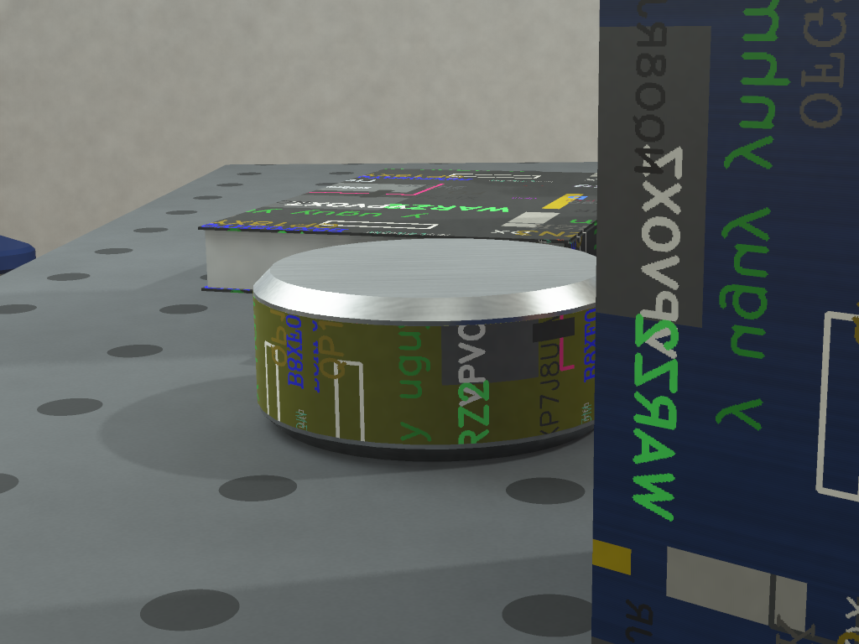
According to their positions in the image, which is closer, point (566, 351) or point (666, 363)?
point (666, 363)

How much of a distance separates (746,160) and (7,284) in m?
0.374

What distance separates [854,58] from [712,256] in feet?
0.096

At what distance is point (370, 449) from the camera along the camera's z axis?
11.11 inches

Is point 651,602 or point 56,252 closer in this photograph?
point 651,602

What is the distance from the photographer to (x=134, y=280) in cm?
48.9

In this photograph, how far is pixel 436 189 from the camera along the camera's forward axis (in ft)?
1.830

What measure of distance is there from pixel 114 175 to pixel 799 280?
405.4 centimetres

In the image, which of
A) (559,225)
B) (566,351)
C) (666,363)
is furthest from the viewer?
(559,225)

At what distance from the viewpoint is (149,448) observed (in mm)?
295

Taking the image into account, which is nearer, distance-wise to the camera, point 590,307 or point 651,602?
point 651,602

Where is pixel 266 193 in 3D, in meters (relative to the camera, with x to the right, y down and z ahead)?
(-0.088, -0.070, 0.734)

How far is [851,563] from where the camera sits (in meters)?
0.163

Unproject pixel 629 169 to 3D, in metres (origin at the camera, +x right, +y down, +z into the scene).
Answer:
(0.026, -0.019, 0.173)

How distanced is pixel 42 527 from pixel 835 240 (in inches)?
6.19

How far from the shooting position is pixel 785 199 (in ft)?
0.524

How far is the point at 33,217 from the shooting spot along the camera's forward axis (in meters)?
4.126

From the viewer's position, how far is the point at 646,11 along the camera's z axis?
0.167 meters

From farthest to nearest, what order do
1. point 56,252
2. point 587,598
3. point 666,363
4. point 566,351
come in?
point 56,252 > point 566,351 > point 587,598 > point 666,363

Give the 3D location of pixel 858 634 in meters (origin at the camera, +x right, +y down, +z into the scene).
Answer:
(0.052, 0.038, 0.164)

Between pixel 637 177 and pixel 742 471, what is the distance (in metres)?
0.039

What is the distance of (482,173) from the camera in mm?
613
